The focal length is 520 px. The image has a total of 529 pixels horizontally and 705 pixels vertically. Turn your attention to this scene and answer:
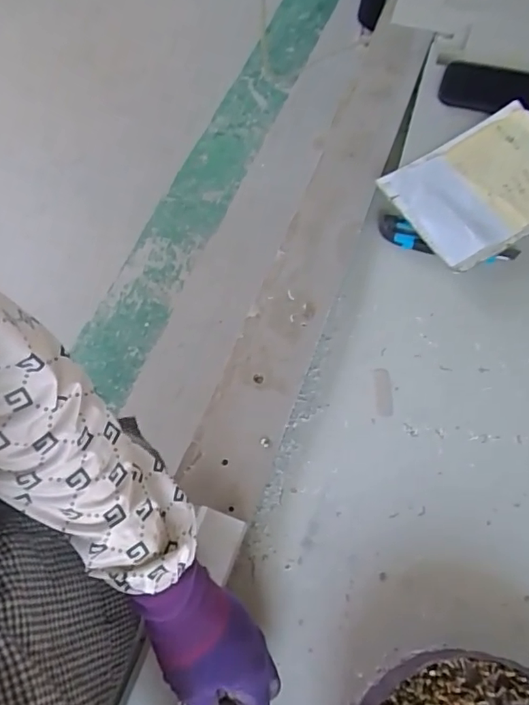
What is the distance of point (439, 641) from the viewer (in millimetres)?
470

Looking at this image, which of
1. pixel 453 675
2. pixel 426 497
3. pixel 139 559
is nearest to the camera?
pixel 139 559

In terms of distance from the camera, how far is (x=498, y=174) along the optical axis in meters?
0.62

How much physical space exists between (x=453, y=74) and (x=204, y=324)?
0.94m

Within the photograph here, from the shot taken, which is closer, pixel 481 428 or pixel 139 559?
pixel 139 559

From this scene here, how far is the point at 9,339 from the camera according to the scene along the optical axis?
267mm

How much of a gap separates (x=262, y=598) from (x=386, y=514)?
0.466 ft

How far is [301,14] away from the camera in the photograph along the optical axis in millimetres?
1810

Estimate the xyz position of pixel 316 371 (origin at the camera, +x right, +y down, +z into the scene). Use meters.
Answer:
(0.058, 0.021, 0.578)

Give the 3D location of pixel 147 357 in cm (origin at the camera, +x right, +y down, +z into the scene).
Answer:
(-32.1, 1.2, 143.0)

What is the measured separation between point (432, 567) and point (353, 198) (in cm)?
42.7

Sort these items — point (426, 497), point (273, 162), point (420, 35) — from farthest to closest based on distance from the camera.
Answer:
point (273, 162)
point (420, 35)
point (426, 497)

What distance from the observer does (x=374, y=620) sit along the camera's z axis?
1.570 ft

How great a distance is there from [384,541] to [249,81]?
1.67m

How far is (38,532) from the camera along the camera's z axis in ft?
1.20

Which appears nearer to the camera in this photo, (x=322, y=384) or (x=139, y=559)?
(x=139, y=559)

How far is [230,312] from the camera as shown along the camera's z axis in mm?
1464

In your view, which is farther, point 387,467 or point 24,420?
point 387,467

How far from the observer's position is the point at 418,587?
0.49 m

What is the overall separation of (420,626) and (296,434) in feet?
0.68

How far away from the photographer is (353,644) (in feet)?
1.55

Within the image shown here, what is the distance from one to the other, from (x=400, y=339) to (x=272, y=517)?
23.9 centimetres

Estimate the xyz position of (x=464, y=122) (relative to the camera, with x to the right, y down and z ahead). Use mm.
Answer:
(253, -292, 647)
